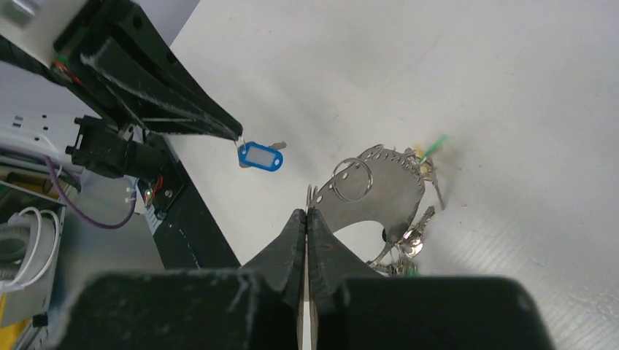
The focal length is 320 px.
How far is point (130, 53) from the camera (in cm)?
21.2
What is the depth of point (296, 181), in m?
0.397
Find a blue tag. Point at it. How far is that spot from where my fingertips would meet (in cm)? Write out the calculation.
Where the fingertips would meet: at (307, 215), depth ≈ 14.9 cm
Blue tag: at (258, 156), depth ≈ 27.1 cm
Forward = object depth − fingertip depth = 27.1 − 14.9 = 12.2 cm
Right of the fingertips ≈ -4.3 cm
Down from the fingertips ≈ -3.6 cm
Total distance = √(forward² + right² + down²) = √(12.2² + (-4.3)² + (-3.6)²) = 13.4 cm
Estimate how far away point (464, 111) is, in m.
0.303
